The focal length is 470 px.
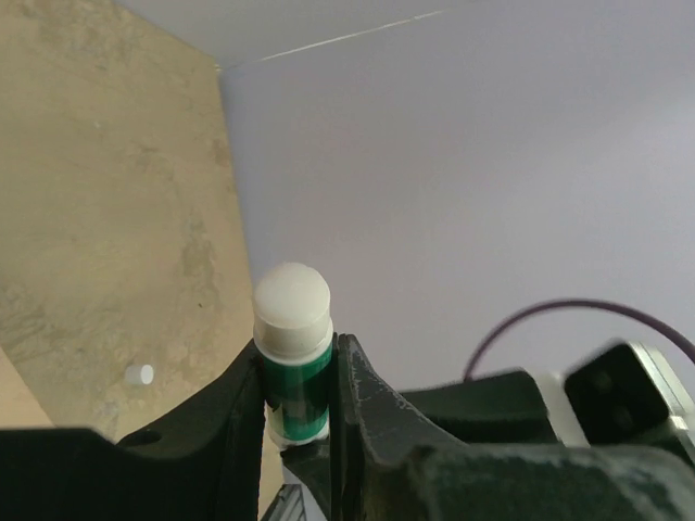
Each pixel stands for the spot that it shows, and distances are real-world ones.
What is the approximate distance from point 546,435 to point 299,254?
60.5 cm

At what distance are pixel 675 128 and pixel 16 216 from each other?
2.518 ft

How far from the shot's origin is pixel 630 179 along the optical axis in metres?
0.653

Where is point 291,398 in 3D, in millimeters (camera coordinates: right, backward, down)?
(-15, -124, 37)

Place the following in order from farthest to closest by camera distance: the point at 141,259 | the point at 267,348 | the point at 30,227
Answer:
1. the point at 141,259
2. the point at 30,227
3. the point at 267,348

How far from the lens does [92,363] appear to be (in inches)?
16.52

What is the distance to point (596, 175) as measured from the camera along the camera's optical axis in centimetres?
66.3

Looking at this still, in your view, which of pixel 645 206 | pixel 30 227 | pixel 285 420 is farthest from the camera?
pixel 645 206

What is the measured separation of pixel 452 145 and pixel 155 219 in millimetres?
435

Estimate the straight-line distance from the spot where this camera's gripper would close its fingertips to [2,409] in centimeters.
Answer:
31.4

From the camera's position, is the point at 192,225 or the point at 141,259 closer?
the point at 141,259

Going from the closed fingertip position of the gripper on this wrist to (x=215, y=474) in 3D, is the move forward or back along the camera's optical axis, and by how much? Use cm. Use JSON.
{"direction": "back", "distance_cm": 7.9}

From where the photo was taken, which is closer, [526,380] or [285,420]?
[285,420]

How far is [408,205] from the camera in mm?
730

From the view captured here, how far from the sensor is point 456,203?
2.339ft

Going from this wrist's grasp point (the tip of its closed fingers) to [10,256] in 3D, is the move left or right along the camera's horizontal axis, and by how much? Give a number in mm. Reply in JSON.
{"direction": "left", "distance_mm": 251}

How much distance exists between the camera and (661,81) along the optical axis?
24.88 inches

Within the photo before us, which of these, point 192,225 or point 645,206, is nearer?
point 192,225

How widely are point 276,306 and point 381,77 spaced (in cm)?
68.7

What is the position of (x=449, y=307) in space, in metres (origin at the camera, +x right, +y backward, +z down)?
(0.157, -0.731, 0.074)

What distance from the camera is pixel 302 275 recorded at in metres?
0.108

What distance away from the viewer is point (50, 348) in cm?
37.7

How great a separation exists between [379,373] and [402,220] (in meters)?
0.253

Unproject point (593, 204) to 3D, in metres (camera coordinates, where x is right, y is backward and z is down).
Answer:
(0.347, -0.667, -0.079)

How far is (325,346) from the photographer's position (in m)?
0.113

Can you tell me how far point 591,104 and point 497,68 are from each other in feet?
0.452

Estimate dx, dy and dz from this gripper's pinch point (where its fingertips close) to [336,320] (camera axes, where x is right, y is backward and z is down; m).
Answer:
(-0.007, -0.630, 0.075)
